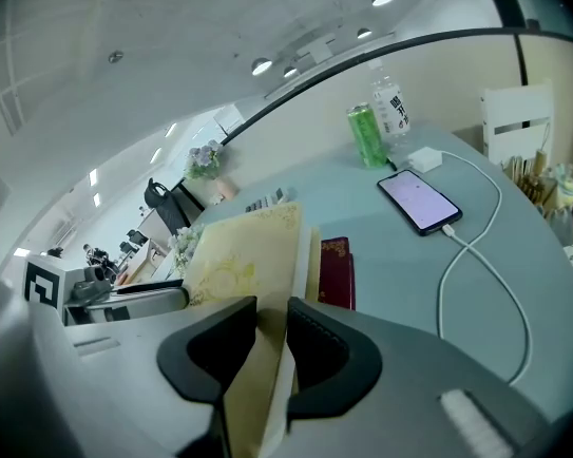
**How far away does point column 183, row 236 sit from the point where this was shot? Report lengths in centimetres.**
About 47.5 cm from the camera.

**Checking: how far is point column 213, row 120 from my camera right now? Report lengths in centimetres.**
Looks like 411.2 cm.

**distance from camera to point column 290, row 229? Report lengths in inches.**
Maybe 5.2 in.

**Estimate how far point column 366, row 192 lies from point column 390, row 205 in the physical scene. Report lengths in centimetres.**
roughly 6.5 cm

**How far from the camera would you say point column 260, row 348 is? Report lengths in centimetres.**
Somewhere near 10.1 cm.

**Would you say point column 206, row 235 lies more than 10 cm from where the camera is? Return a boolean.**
true

